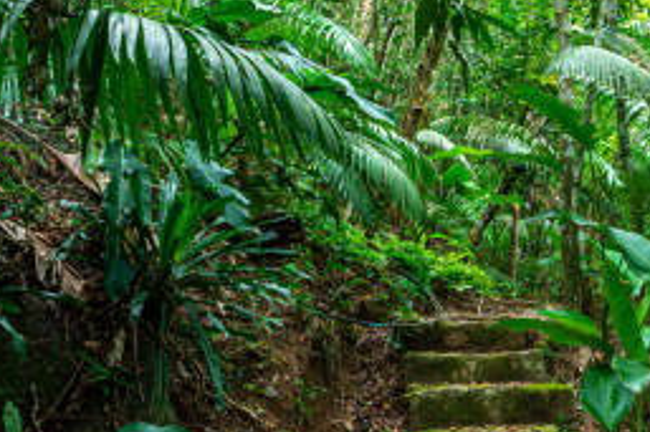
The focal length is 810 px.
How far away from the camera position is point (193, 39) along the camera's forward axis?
202 cm

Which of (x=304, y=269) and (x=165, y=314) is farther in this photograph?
(x=304, y=269)

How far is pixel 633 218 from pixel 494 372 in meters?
1.17

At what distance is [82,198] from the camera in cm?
353

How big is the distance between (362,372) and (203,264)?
1539 millimetres

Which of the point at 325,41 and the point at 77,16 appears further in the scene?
the point at 325,41

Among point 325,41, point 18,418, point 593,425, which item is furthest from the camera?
point 325,41

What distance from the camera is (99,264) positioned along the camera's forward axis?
3.14 meters

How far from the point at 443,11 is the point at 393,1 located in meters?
6.11

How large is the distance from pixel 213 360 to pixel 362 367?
4.96ft

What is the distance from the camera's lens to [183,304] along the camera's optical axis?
3.02m

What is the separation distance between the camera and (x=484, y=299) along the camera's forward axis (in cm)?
569

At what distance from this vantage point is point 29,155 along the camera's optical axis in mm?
3572

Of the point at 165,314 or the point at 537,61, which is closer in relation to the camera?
the point at 165,314

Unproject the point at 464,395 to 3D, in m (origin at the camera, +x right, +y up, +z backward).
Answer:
(0.70, -0.90, -3.92)

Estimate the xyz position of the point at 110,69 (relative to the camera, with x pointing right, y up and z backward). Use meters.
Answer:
(-0.47, 0.33, -1.97)

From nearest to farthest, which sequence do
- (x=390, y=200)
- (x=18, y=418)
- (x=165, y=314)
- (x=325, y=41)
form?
(x=18, y=418)
(x=165, y=314)
(x=390, y=200)
(x=325, y=41)

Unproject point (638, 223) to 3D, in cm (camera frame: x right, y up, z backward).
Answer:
(145, -3, -356)

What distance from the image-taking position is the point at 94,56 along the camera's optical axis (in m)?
1.92

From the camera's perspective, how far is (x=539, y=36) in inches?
310

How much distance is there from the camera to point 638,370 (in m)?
1.67

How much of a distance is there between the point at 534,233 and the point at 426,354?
3.82m

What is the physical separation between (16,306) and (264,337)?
1235 millimetres
